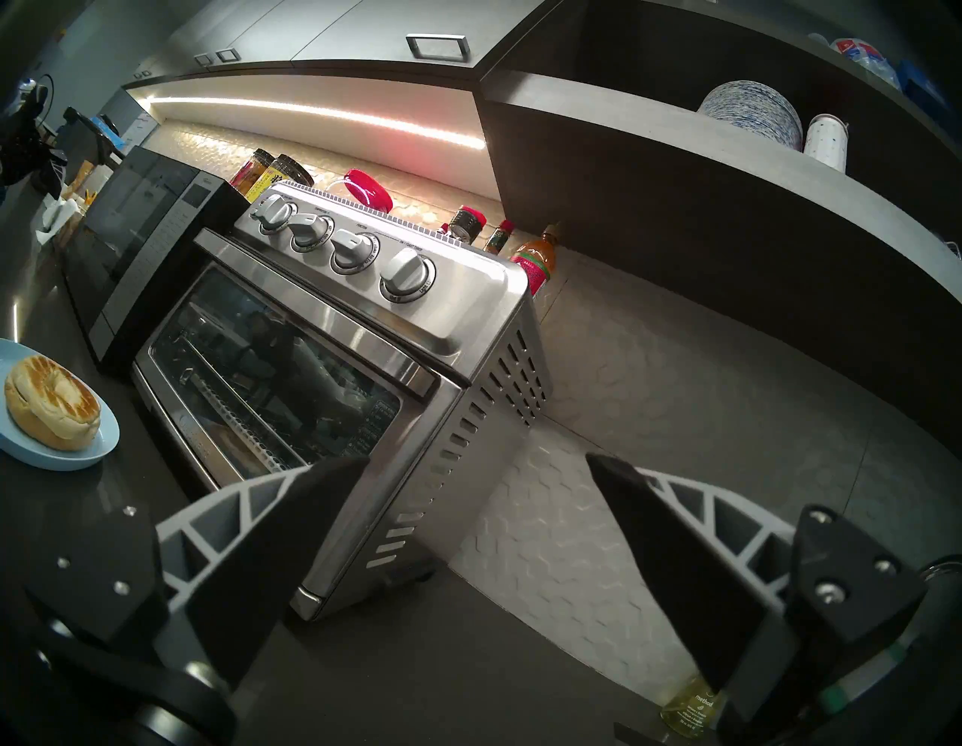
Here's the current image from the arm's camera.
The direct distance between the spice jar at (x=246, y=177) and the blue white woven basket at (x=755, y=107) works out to 99.3 cm.
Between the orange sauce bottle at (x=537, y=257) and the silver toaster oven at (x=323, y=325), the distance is 34.3 cm.
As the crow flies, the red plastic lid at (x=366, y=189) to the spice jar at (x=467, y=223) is 37.5 cm.
